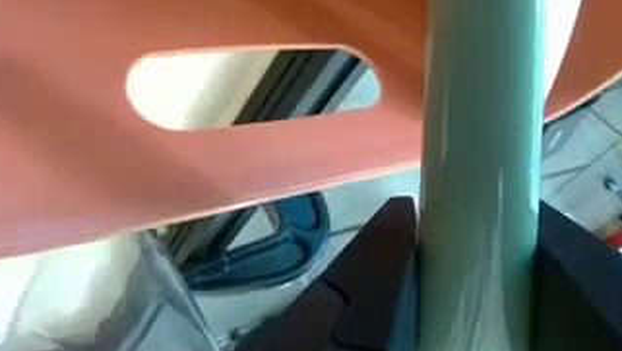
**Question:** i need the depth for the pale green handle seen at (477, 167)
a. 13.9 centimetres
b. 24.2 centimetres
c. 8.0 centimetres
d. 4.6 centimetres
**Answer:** c. 8.0 centimetres

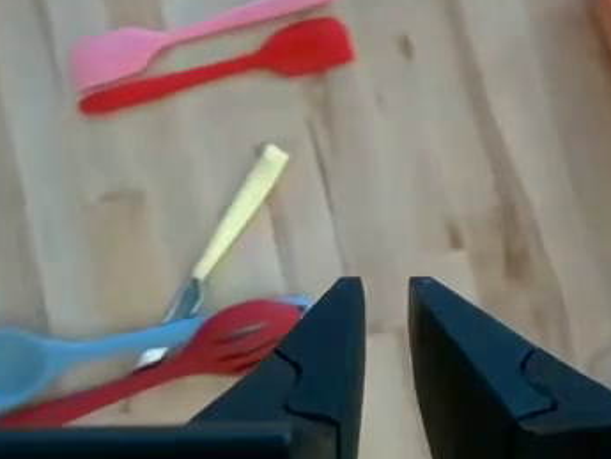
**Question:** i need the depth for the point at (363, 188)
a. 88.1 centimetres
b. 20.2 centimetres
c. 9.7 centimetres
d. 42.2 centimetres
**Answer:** d. 42.2 centimetres

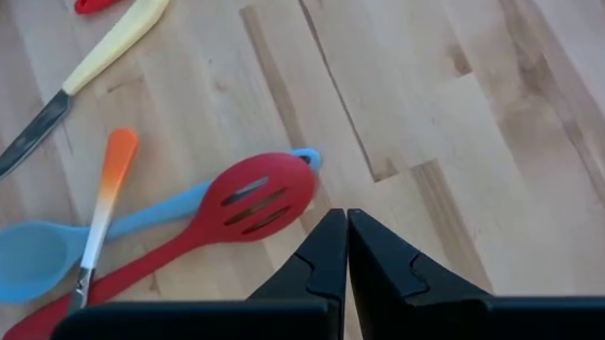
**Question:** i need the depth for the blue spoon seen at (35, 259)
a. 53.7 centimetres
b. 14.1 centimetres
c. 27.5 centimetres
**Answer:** c. 27.5 centimetres

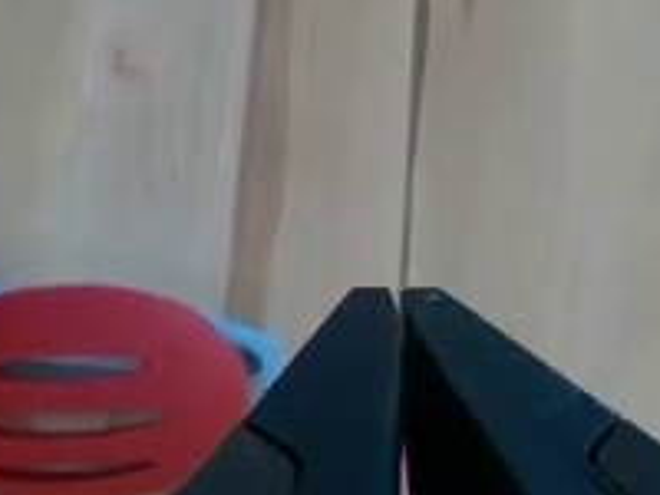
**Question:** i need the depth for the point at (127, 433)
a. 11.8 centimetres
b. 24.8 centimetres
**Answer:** b. 24.8 centimetres

